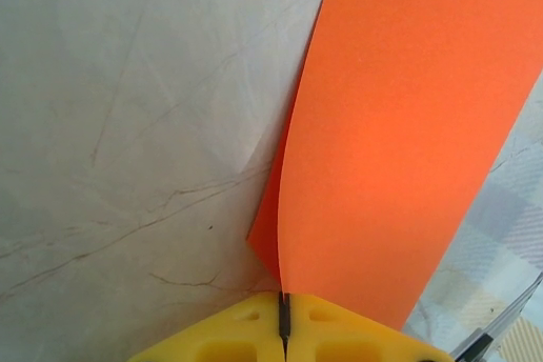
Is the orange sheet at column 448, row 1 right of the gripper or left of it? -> right
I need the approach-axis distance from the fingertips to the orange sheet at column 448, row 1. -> 3.1 cm
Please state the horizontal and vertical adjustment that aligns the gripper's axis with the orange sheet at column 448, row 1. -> right by 3.7 cm, up by 6.4 cm
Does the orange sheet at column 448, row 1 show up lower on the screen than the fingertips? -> no
